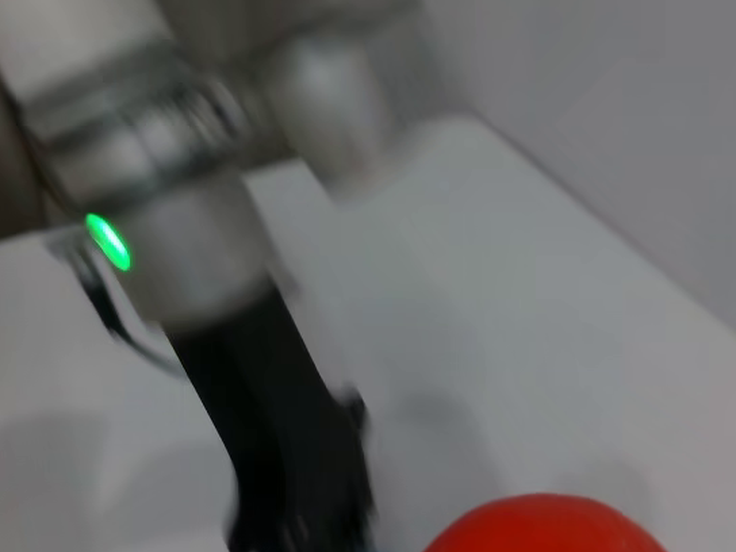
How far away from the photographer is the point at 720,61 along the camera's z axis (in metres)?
0.51

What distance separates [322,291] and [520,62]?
27.7 cm

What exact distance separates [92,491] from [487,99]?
1.650ft

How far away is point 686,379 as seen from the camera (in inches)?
20.81

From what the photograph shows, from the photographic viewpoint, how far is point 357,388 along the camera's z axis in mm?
538

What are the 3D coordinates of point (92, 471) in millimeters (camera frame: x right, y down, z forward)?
(-166, 118, 499)

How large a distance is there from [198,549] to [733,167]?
397 millimetres

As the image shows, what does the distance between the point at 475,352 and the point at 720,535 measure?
186 millimetres

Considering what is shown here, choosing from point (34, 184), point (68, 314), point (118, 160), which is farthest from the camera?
point (34, 184)

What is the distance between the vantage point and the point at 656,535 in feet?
1.45

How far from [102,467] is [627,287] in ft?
1.25

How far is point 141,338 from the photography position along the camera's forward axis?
1.945 feet

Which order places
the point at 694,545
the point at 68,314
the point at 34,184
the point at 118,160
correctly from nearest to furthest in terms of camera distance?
the point at 118,160
the point at 694,545
the point at 68,314
the point at 34,184

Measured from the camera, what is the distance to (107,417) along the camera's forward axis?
53.3 cm

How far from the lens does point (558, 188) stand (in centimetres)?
71.0

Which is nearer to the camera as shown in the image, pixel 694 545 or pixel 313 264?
pixel 694 545

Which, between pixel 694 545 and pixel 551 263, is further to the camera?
pixel 551 263

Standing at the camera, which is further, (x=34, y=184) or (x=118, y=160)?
(x=34, y=184)

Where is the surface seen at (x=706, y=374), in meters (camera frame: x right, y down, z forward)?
(0.218, 0.063, 0.531)

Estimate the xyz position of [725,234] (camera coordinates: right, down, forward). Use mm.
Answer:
(236, -27, 544)

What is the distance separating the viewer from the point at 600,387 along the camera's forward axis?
1.725 feet

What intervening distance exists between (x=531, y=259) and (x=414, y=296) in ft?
0.33

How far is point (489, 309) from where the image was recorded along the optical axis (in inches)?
23.32
